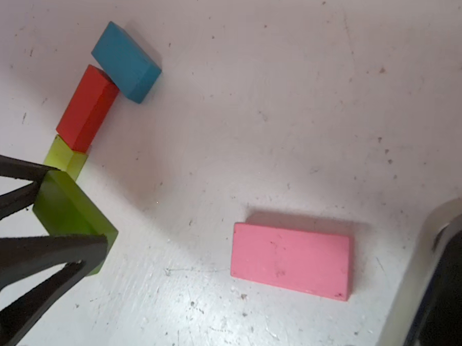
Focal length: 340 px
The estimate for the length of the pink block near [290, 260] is 6 cm.
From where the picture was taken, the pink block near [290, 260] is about 18 cm away.
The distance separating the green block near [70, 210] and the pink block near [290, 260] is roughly 13 cm.
